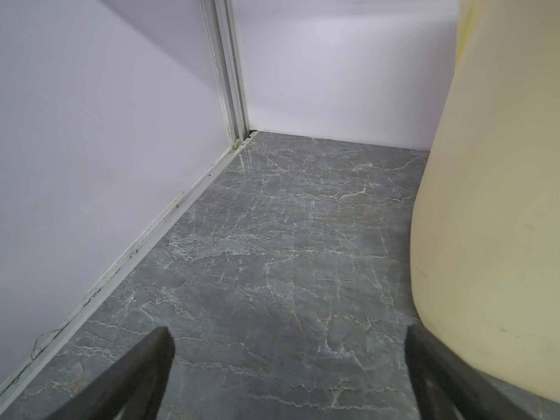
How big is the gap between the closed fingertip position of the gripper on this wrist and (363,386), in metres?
0.113

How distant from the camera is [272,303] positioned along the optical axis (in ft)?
0.703

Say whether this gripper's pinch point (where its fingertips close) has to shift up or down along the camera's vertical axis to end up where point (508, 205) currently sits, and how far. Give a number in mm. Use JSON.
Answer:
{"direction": "up", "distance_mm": 52}

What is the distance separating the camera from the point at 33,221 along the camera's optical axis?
220mm

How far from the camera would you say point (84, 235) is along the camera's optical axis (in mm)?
260

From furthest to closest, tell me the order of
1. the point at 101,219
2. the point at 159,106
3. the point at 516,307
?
the point at 159,106 > the point at 101,219 > the point at 516,307

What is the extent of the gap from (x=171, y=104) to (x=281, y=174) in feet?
0.614

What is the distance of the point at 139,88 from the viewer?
0.978 feet

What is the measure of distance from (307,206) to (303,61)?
0.243 m

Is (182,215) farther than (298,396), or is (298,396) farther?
(182,215)

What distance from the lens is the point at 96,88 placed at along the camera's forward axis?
0.828ft

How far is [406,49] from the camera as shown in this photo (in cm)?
33.4

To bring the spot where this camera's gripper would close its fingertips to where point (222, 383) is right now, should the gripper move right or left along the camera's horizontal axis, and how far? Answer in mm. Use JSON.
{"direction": "left", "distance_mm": 43}

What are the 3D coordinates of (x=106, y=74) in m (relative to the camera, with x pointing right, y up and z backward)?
(-0.190, 0.139, -0.260)

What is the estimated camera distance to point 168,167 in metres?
0.357

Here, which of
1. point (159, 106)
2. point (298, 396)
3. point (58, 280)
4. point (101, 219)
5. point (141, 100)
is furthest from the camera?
point (159, 106)

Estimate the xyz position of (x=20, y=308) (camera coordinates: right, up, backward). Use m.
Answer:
(-0.234, -0.083, -0.218)

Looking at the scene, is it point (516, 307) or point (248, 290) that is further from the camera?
point (248, 290)

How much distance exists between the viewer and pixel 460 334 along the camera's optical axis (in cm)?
15.2

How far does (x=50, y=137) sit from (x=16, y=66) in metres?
0.054

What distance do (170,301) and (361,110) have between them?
38.4cm

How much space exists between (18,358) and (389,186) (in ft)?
1.394

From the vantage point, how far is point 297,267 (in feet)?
0.783

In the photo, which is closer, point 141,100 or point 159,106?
point 141,100

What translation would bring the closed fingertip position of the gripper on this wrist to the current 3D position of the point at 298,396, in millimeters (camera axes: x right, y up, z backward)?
(12, -71, -70)

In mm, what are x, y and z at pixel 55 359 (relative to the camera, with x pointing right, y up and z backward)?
(-181, -113, -195)

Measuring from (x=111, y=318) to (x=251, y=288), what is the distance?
0.126m
